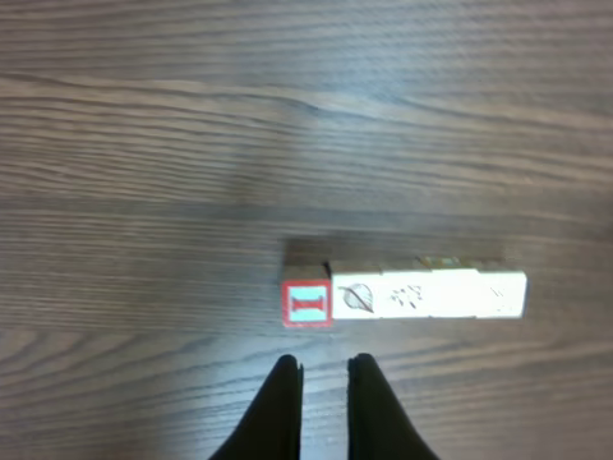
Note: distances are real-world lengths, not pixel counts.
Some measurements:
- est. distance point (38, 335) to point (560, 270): 36 centimetres.
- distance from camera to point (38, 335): 28 centimetres.
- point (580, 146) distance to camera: 27 centimetres.
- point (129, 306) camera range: 28 centimetres.
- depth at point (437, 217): 27 centimetres.
